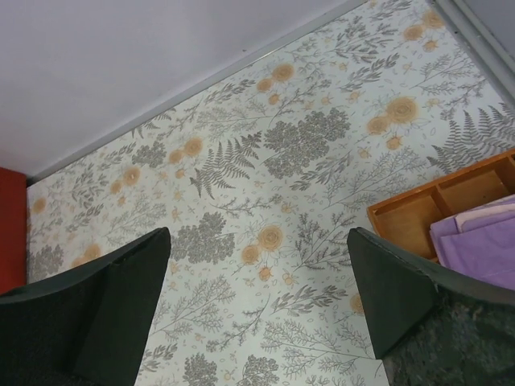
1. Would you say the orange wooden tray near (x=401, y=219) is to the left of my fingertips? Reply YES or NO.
NO
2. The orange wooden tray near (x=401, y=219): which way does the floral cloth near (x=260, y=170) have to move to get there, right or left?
right
